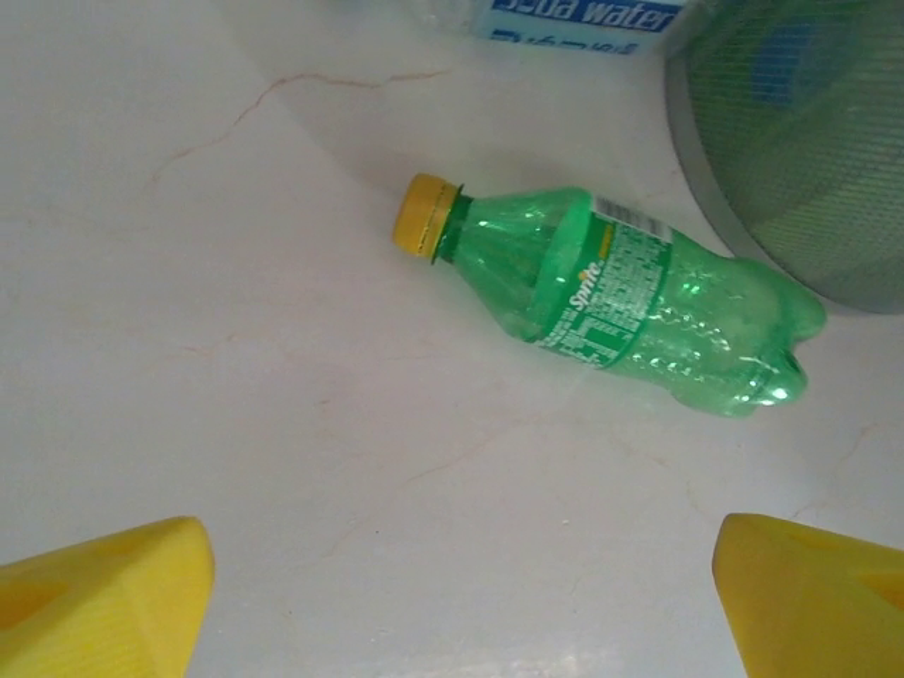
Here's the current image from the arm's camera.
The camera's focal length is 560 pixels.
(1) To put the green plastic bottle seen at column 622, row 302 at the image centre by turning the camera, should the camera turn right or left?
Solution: right
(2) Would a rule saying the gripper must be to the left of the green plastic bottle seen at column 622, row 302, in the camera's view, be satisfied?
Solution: yes
